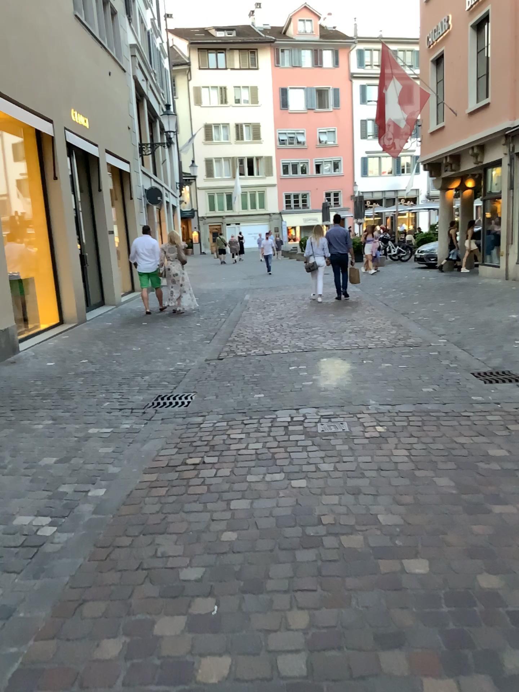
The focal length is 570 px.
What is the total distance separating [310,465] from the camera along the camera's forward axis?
3.38 metres

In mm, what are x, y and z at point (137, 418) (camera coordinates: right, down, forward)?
(-950, 635, 4512)

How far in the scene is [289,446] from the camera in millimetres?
3725

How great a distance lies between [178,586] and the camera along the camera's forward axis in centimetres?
228

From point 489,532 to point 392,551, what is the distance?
1.48ft

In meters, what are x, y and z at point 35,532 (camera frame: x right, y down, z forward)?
(-1.10, 0.96, 2.83)

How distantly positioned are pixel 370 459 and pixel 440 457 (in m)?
0.41

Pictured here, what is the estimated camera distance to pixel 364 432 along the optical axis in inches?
153

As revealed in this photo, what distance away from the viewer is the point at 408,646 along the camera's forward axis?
1834mm

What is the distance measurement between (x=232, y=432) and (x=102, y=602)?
6.34ft

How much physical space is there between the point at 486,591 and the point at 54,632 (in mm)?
1574

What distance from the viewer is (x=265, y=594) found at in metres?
2.17

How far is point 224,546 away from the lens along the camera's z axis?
100 inches

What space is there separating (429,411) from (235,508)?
77.2 inches

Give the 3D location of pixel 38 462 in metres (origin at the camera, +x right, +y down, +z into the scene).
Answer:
(-1.43, 0.80, 3.71)

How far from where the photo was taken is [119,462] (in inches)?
144

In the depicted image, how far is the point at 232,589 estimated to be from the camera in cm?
222
